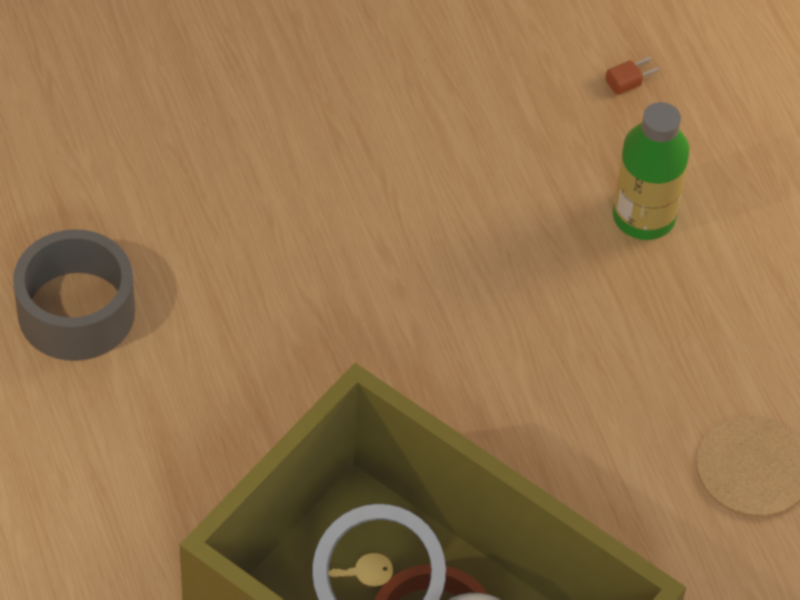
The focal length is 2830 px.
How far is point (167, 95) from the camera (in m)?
2.391
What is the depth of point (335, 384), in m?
2.090
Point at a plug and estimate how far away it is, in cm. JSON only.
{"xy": [627, 76], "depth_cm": 240.0}
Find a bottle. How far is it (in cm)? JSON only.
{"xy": [651, 174], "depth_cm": 225.0}
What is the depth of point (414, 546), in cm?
214.9
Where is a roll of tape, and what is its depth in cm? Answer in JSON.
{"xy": [71, 260], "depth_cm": 226.9}
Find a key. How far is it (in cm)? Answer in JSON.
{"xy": [368, 571], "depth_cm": 213.1}
